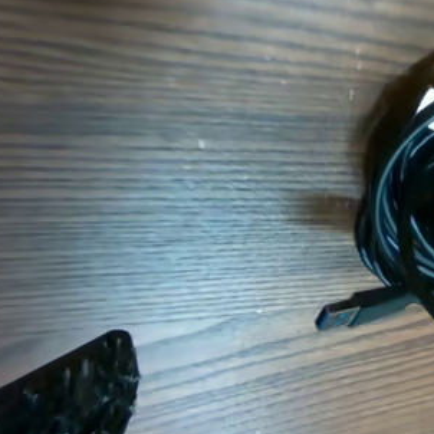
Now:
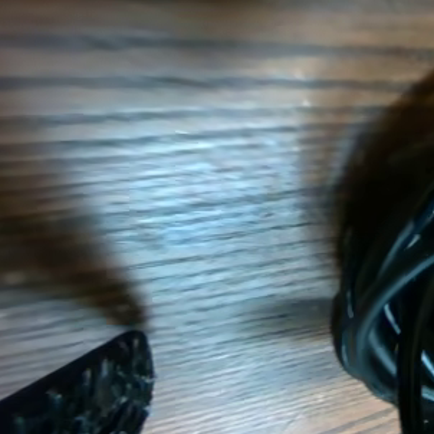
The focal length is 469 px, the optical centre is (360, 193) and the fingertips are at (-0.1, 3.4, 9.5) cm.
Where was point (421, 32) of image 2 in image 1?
[418, 37]
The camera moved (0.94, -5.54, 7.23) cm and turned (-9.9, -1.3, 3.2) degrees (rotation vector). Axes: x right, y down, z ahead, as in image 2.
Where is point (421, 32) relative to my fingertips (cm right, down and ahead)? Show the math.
Match in image 1: (418, 37)
Lens distortion: small
Without the rotation = (418, 37) rotated by (9.9, 1.3, -3.2) degrees = (422, -64)
Parallax in y = -64 - 32 = -96 px
Pixels from centre = -64 - 193 = -257 px
Depth = (focal length * move down - pixels from centre * move ahead) / parallax = (469 * (-5.54) - (-257) * 7.23) / (-96) = (-2598.26 - (-1858.11)) / (-96) = -740.15 / (-96) = 7.7 cm
Right of the camera = (x - centre x) * depth / focal length = (421 - 360) * 7.7 / 469 = 1.0 cm
Down from the camera = (y - centre y) * depth / focal length = (32 - 193) * 7.7 / 469 = -2.6 cm
Offset = (right, down, depth) - fingertips = (1.0, -2.6, 7.7) - (-0.1, 3.4, 9.5) = (1.1, -6.0, -1.8) cm
If I closed now, would that point be between the fingertips? no
